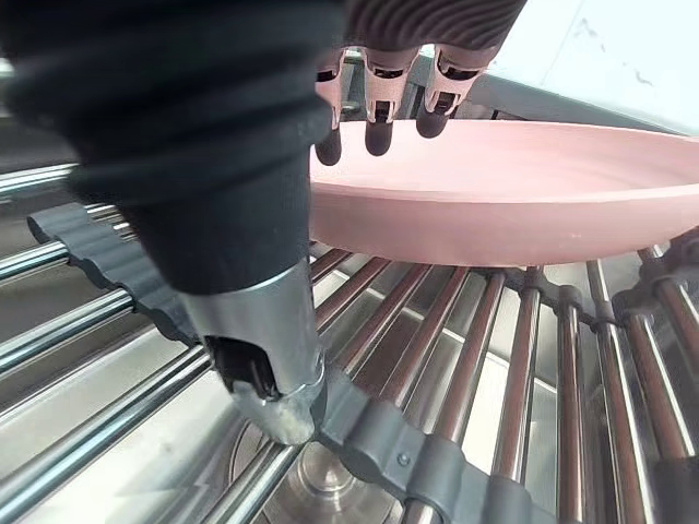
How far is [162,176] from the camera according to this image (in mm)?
40

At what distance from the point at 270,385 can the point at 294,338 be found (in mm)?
11

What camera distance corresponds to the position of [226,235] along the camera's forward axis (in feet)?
0.15

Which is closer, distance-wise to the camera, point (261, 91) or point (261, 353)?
point (261, 91)

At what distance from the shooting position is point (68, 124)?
0.127ft

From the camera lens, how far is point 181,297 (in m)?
0.06

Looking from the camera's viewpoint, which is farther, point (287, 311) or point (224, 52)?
point (287, 311)

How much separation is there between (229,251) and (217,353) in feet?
0.07

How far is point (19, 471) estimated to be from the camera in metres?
0.07

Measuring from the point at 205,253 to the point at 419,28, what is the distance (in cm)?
6.2

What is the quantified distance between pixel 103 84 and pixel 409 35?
61 millimetres

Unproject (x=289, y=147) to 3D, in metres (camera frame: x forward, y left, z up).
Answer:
(0.045, 0.007, 0.017)

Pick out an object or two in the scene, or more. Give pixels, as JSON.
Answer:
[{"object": "rod rack", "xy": [492, 361]}]

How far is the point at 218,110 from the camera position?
1.54 inches

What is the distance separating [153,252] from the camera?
0.05m

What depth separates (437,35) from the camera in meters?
0.07

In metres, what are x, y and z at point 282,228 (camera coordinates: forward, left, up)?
(0.051, 0.009, 0.007)
